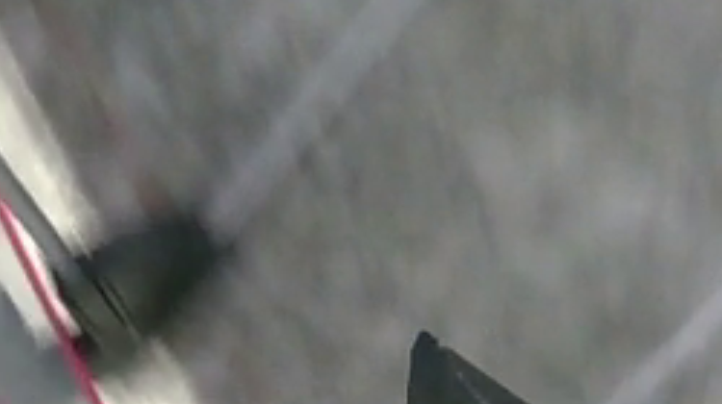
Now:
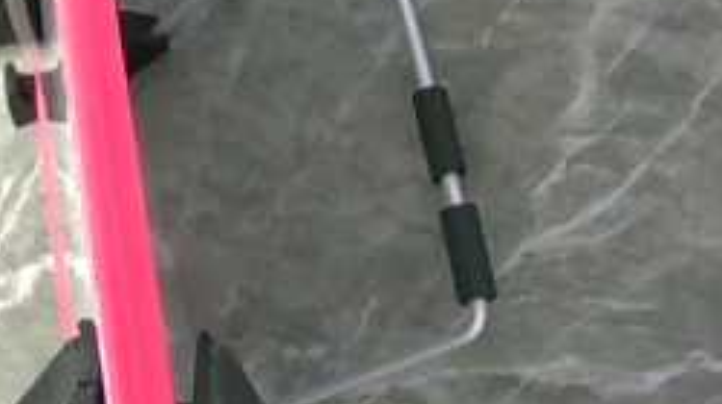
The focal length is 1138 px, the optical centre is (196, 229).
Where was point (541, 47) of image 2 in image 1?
out of view
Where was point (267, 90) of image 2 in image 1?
out of view
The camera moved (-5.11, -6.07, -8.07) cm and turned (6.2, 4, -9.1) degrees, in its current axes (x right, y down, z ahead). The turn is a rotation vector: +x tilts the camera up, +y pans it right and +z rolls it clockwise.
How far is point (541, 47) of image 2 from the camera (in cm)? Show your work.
Match in image 1: out of view, so can't triangulate
Depth ≈ 30.1 cm
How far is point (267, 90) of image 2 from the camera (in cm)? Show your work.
Match in image 1: out of view, so can't triangulate
Depth ≈ 37.5 cm
